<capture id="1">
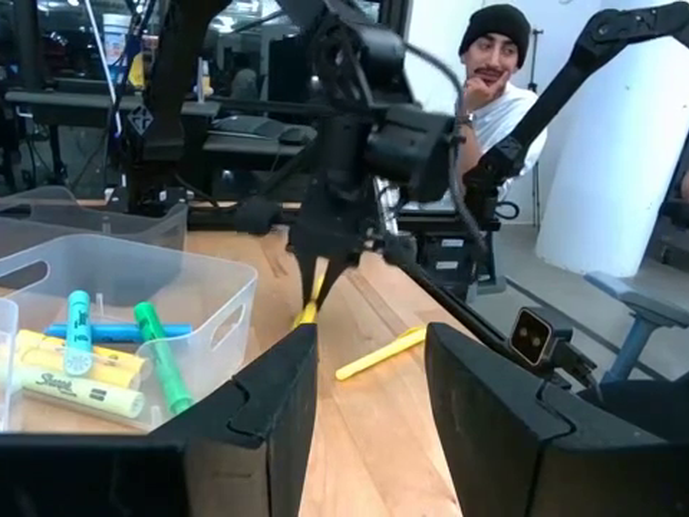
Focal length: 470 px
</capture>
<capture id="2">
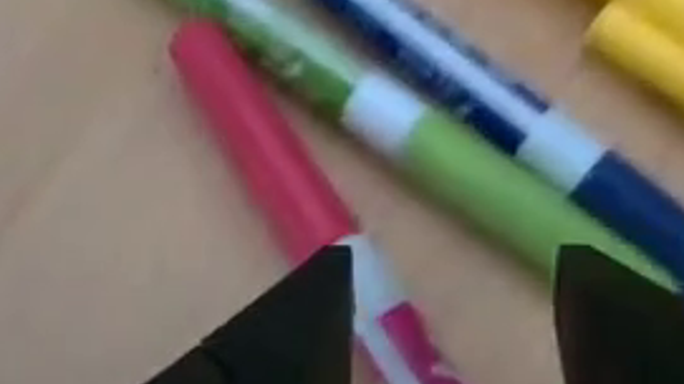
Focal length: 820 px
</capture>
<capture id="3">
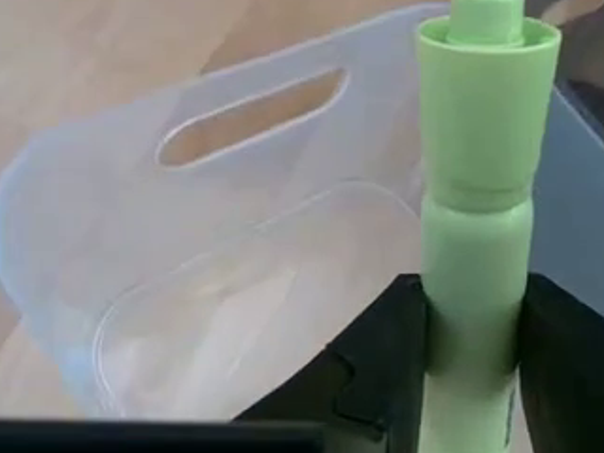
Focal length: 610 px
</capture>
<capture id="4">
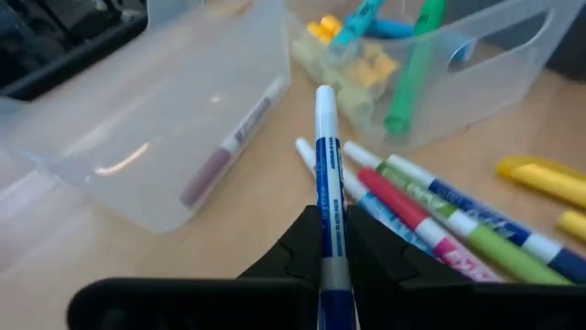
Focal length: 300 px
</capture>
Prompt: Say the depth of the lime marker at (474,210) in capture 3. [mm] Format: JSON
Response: {"answer_mm": 84}

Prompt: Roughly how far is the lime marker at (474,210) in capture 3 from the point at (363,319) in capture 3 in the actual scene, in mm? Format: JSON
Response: {"answer_mm": 22}

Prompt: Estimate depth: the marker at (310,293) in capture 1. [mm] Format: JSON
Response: {"answer_mm": 497}

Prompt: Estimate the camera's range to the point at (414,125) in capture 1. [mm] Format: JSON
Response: {"answer_mm": 396}

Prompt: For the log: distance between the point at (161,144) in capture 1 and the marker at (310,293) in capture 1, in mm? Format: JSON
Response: {"answer_mm": 341}

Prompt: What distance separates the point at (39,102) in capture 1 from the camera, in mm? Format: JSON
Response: {"answer_mm": 1124}

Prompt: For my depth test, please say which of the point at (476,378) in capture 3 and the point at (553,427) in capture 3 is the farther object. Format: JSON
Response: {"answer": "point at (476,378) in capture 3"}

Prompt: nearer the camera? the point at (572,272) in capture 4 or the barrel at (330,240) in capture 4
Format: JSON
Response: {"answer": "barrel at (330,240) in capture 4"}

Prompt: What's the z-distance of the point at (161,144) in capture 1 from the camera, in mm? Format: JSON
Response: {"answer_mm": 657}

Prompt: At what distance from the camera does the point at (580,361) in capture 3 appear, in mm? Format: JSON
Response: {"answer_mm": 68}

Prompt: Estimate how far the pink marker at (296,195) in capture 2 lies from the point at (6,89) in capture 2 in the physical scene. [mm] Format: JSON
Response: {"answer_mm": 57}

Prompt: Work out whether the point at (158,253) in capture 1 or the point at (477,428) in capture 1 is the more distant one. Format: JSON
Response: {"answer": "point at (158,253) in capture 1"}

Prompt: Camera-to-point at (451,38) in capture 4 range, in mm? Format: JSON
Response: {"answer_mm": 139}

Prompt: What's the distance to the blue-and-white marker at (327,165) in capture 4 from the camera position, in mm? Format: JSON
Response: {"answer_mm": 110}

